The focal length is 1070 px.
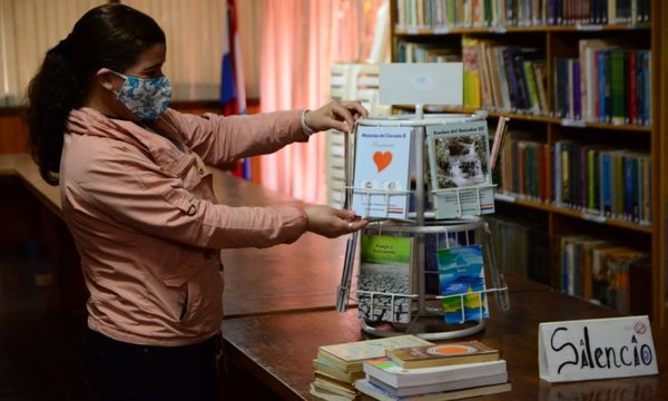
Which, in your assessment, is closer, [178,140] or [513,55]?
[178,140]

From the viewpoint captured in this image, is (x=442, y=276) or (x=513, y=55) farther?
(x=513, y=55)

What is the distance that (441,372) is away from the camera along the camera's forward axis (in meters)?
1.82

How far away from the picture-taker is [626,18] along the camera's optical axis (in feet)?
13.7

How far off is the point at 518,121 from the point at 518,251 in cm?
69

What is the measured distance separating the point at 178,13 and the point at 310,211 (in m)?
6.98

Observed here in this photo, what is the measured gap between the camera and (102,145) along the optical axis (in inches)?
79.0

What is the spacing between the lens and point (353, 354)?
1960 millimetres

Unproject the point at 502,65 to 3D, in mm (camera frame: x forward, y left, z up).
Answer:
(5070, -800, 642)

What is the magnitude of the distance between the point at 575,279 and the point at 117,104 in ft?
10.3

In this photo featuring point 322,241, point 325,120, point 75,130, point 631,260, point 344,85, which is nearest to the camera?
point 75,130

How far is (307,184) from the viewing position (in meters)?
8.21

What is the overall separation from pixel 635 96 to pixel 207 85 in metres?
5.27

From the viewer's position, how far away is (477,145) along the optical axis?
216 cm

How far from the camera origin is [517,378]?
1969 millimetres

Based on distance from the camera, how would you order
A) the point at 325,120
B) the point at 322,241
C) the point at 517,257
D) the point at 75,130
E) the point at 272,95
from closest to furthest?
the point at 75,130
the point at 325,120
the point at 322,241
the point at 517,257
the point at 272,95

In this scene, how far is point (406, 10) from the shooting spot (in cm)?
582

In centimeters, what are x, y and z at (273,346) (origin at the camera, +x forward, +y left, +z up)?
(225, 13, -31)

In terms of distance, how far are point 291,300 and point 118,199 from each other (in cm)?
80

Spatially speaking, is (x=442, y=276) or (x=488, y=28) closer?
(x=442, y=276)

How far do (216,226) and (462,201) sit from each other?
0.50 meters

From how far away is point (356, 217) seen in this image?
7.06 feet

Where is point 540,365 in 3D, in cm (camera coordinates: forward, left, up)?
(196, -38, -30)
